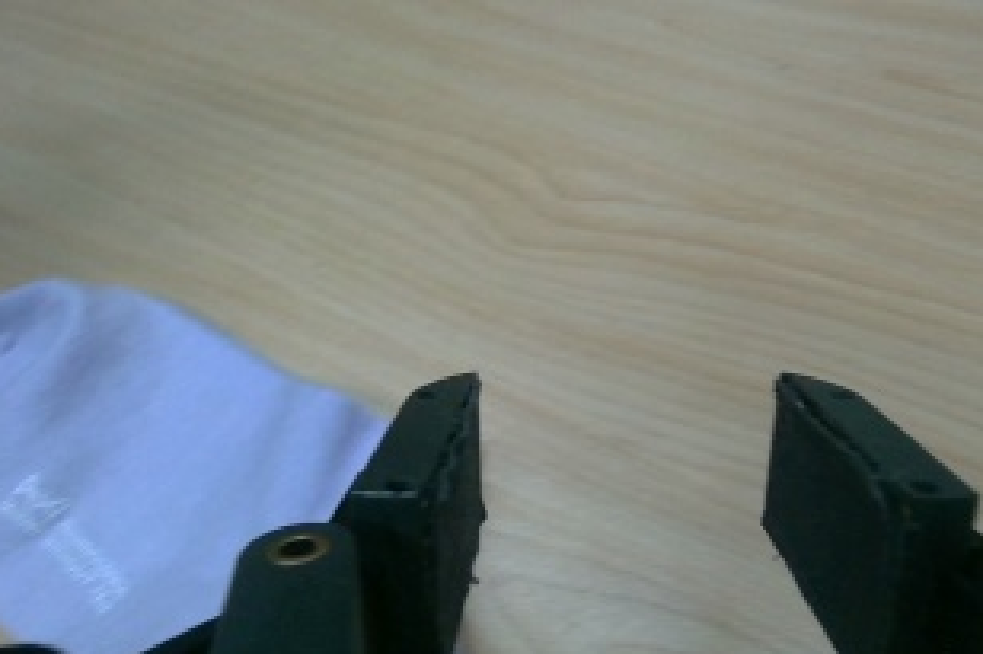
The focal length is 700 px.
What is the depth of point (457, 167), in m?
0.237
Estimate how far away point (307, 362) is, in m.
0.194
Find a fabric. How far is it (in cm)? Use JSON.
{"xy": [110, 445], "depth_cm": 17.5}
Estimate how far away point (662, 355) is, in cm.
18.2
